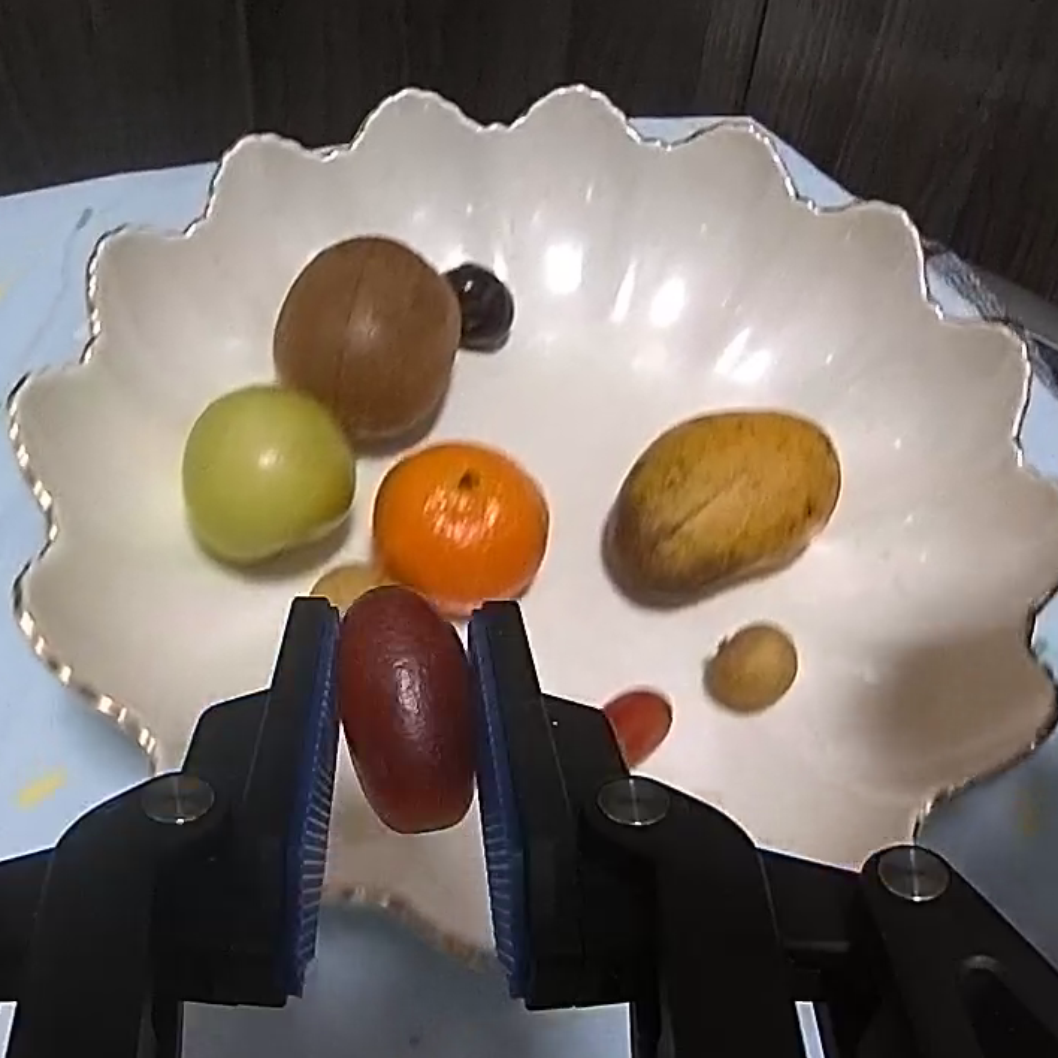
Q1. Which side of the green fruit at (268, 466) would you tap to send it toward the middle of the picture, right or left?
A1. left

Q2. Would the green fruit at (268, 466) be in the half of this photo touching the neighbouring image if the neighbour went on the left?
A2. yes

